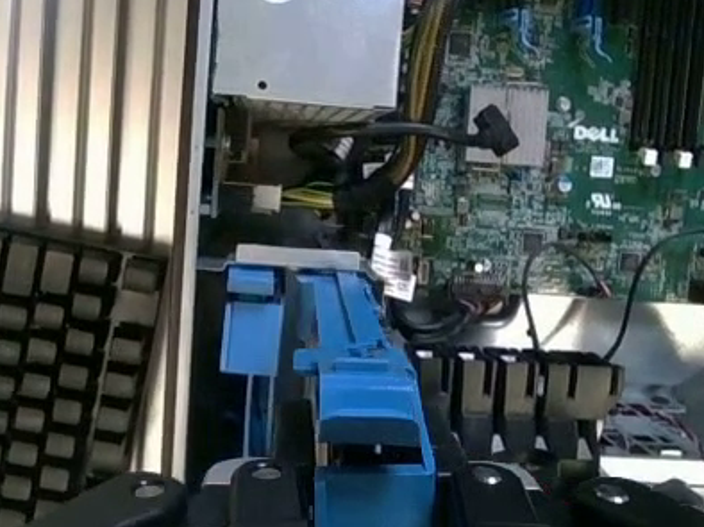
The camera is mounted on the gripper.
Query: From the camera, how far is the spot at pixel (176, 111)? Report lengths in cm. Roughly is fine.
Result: 39 centimetres
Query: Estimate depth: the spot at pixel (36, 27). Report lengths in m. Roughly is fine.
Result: 0.37 metres
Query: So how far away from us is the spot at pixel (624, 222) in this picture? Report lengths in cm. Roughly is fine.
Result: 41 centimetres
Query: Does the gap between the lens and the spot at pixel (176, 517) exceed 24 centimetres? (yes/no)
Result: no
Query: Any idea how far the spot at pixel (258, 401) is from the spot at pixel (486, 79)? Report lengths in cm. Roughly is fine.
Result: 22 centimetres
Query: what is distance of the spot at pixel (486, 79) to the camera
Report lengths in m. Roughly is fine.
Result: 0.39 metres
